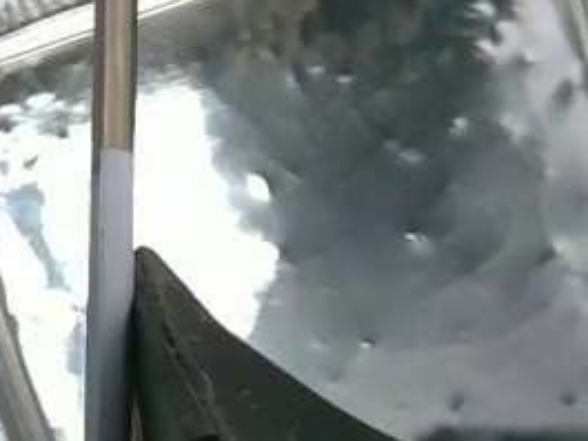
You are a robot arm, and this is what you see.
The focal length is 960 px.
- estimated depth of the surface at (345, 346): 28.4 cm
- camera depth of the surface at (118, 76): 11.6 cm
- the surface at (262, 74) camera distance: 26.3 cm
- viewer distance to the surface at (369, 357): 28.5 cm
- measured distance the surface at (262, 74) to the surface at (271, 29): 1.2 cm
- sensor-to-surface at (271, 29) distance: 25.9 cm
